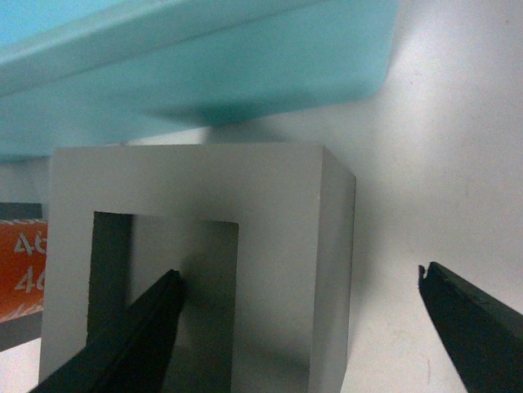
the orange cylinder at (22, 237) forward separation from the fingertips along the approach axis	4.7 centimeters
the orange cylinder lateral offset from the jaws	left by 12.1 centimeters
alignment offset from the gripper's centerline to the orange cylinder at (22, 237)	left by 12.1 centimeters, then down by 2.1 centimeters
